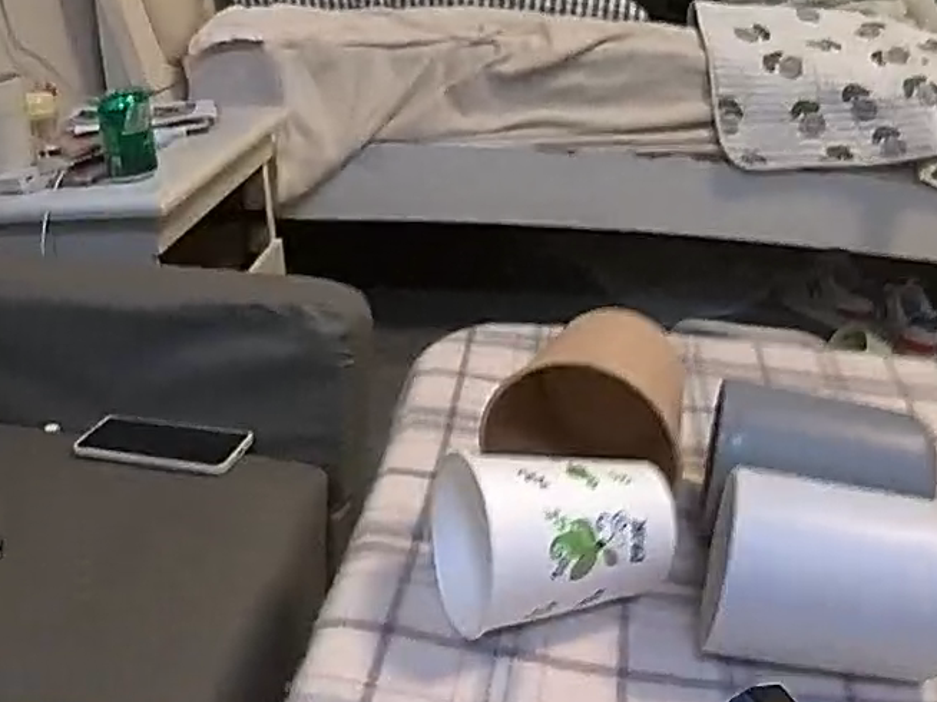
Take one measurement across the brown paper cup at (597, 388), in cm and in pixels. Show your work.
True size ≈ 7.1 cm
Edge pixels: (516, 373), (682, 405)
Size in pixels = √((682 - 516)² + (405 - 373)²) = 169 px
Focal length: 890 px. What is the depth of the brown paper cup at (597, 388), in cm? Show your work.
Depth = focal length × true size / size in pixels = 890 × 7.1 / 169 = 37.4 cm
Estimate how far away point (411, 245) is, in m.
1.820
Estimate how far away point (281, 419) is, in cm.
81.3
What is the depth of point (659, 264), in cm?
168.1
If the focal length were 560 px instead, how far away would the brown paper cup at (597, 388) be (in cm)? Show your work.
Depth = focal length × true size / size in pixels = 560 × 7.1 / 169 = 23.5 cm
